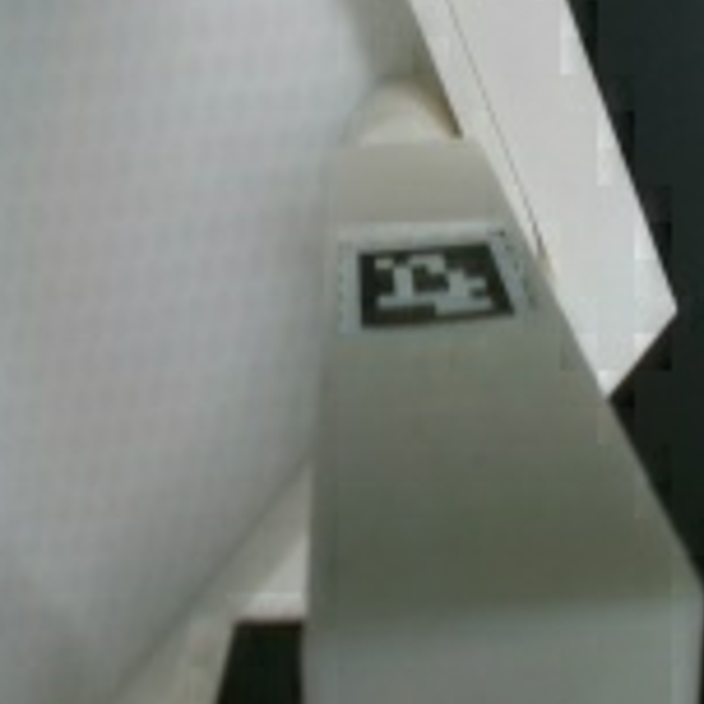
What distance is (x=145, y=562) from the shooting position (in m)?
0.212

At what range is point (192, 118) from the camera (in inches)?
7.34

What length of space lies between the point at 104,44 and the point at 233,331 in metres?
0.051

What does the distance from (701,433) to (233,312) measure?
13.3cm

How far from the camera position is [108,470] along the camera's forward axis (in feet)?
0.679

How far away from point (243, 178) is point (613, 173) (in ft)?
0.300

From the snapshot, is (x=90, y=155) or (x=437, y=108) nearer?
(x=437, y=108)

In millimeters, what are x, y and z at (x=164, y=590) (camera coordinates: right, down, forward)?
(-52, 37, 214)

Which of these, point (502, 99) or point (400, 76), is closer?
point (502, 99)

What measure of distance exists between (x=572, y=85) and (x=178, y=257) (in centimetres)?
10.2

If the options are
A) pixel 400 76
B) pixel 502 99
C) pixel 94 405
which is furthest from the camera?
pixel 94 405

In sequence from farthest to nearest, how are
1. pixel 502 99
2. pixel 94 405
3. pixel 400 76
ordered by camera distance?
pixel 94 405
pixel 400 76
pixel 502 99

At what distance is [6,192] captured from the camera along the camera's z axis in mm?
193

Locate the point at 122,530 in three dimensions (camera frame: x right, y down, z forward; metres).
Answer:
(-0.063, 0.027, 0.211)

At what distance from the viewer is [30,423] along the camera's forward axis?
0.673 ft

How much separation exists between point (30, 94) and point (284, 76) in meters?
0.062

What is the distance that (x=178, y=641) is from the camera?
0.208m

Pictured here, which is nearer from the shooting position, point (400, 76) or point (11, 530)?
point (400, 76)

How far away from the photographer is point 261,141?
0.613ft

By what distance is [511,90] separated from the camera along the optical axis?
15.6 centimetres

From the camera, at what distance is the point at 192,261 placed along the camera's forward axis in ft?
0.636

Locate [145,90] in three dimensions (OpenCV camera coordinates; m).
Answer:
(-0.051, -0.037, 0.186)
